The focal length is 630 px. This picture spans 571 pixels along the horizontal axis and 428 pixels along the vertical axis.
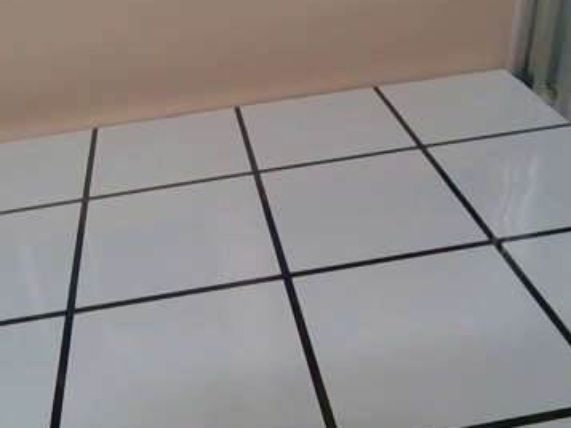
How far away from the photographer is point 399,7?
47.8 cm

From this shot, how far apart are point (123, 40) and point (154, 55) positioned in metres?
0.023

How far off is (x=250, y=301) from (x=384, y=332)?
0.200ft

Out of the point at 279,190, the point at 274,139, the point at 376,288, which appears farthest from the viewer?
the point at 274,139

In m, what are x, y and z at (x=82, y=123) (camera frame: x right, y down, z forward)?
(-0.151, -0.067, 0.471)

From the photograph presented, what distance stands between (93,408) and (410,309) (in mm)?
135

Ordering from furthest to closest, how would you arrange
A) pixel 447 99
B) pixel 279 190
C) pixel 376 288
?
pixel 447 99, pixel 279 190, pixel 376 288

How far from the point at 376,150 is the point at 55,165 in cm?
20.3

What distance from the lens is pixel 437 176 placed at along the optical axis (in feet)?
1.180

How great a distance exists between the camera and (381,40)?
0.486m

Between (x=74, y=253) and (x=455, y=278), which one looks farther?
(x=74, y=253)

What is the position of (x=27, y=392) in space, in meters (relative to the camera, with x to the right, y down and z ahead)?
(-0.103, 0.071, 0.241)

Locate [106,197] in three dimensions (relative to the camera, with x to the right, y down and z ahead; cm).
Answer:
(-10.4, -0.9, 36.4)

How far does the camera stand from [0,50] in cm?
43.8

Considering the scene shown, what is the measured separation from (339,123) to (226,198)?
0.357 ft

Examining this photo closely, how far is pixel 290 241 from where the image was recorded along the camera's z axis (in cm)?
31.5

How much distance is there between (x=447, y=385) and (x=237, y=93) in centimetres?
31.0

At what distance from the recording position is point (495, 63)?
20.18 inches

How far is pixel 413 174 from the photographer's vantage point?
0.363 m

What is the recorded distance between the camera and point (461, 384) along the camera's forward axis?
0.760ft

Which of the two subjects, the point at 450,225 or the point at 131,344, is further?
the point at 450,225

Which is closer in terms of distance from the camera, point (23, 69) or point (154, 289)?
point (154, 289)

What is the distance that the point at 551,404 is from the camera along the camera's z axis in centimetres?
22.1
